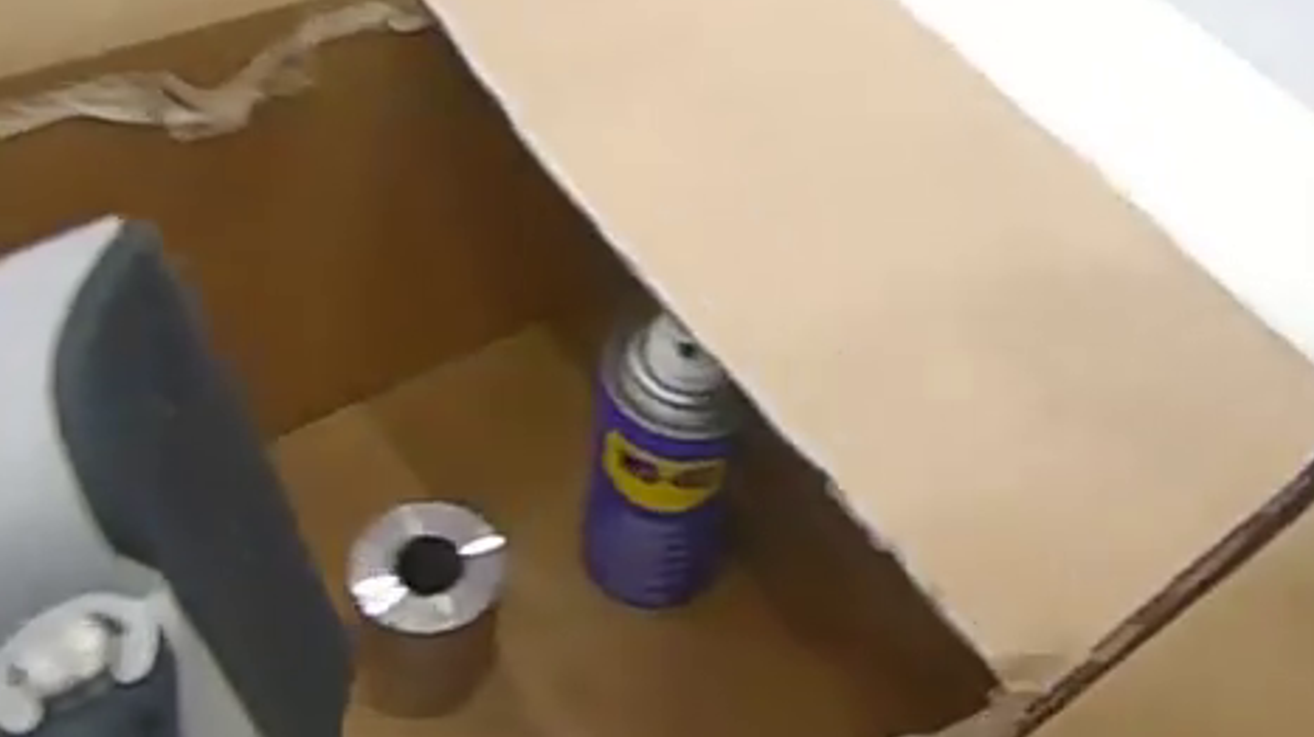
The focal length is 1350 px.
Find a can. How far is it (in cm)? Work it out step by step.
Pixel: (662, 403)
Endpoints: (594, 453), (729, 465)
Span in the image = sqrt((729 - 594)**2 + (465 - 453)**2) = 136 px
Real span ~ 3.6 cm
Distance from the camera = focal length * real span / span in the image = 1350 * 3.6 / 136 = 35.7 cm
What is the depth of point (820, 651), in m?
0.404
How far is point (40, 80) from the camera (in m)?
0.295
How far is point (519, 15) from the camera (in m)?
0.350
